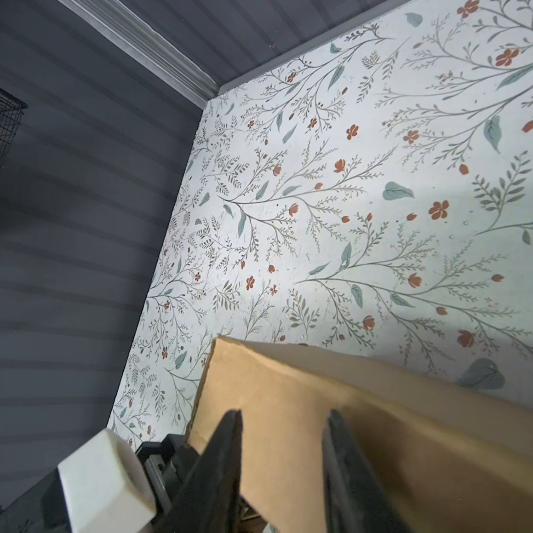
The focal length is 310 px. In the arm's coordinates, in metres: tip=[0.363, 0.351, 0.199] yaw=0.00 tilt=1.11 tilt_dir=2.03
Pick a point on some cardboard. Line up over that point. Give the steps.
Cardboard: pixel (480, 465)
Where the gripper would land: (313, 425)
Gap right in the picture ≈ 0.049 m
Gap up in the picture ≈ -0.007 m
Picture right, in the arm's axes = (cos(yaw), sin(yaw)) = (cos(0.00), sin(0.00)) = (1.000, 0.000)
Picture up, in the arm's axes = (-sin(yaw), cos(yaw)) = (0.000, 1.000)
Move = gap right × picture right + gap up × picture up = 0.049 × (1.000, 0.000) + (-0.007) × (0.000, 1.000) = (0.049, -0.007) m
Target = tip + move = (0.363, 0.351) + (0.049, -0.007) = (0.412, 0.344) m
Distance to move = √(0.049² + (-0.007)²) = 0.049 m
Already lined up (within 0.02 m)? 0.049 ≥ 0.02, so no
